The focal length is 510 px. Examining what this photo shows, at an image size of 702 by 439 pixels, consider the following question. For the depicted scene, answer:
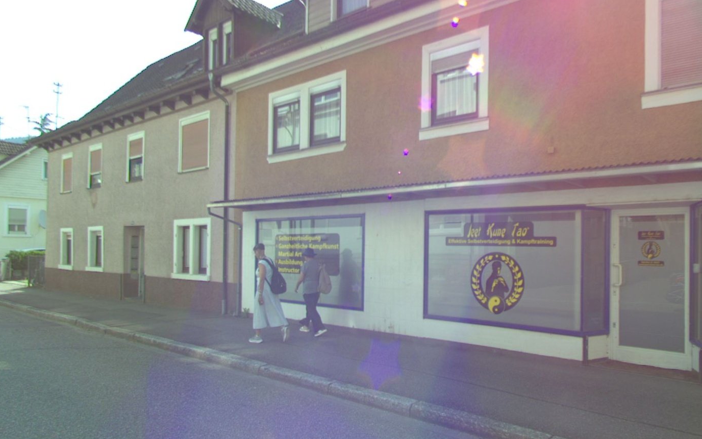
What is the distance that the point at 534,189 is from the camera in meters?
7.09

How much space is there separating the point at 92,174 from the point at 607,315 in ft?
54.1

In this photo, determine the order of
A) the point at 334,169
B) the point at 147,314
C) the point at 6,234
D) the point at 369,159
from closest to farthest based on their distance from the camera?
the point at 369,159, the point at 334,169, the point at 147,314, the point at 6,234

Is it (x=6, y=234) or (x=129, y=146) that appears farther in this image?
(x=6, y=234)

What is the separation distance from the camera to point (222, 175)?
483 inches

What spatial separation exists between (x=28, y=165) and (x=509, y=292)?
30205mm

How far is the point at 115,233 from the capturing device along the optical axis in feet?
52.4

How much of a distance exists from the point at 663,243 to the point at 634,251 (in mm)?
349

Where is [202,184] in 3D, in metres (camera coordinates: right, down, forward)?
(-3.66, -0.84, 12.79)

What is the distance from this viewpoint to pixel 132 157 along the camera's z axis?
1553 centimetres

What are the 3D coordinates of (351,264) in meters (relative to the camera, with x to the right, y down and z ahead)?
(0.02, 0.81, 9.48)

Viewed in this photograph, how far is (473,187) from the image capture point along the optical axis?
7162 mm

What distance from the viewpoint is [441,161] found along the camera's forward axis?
8116 millimetres

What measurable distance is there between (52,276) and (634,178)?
2018cm

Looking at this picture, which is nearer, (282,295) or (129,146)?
(282,295)

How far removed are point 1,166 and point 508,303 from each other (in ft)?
97.0

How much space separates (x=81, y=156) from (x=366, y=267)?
13.5 meters

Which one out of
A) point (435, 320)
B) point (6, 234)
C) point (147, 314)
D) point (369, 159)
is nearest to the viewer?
point (435, 320)

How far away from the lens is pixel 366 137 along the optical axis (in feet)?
30.3

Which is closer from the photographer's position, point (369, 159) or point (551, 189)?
point (551, 189)

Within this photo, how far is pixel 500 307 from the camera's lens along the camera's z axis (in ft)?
24.2

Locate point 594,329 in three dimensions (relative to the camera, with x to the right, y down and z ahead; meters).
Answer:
(3.29, 1.45, 6.74)

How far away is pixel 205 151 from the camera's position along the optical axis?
42.2 ft
